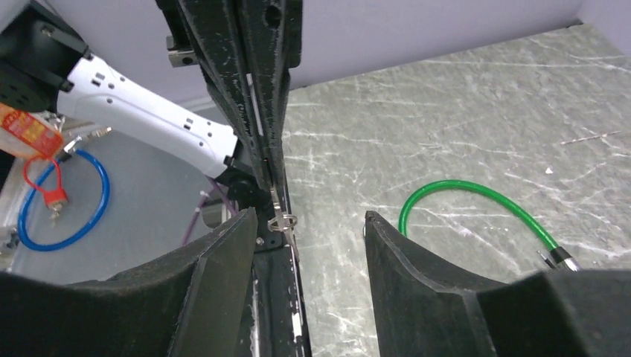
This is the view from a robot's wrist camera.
Depth reading at the spot at pixel (x=170, y=146), in mm?
=> approximately 413 mm
Report the depth value at the spot at pixel (x=378, y=44). Report lengths in mm.
=> approximately 691 mm
Which object has the greater depth, the spot at pixel (x=364, y=24) or the spot at pixel (x=466, y=214)?
=> the spot at pixel (x=364, y=24)
Answer this for the image: the spot at pixel (x=155, y=30) closer to the camera than the spot at pixel (x=498, y=255)? Return a boolean.
=> false
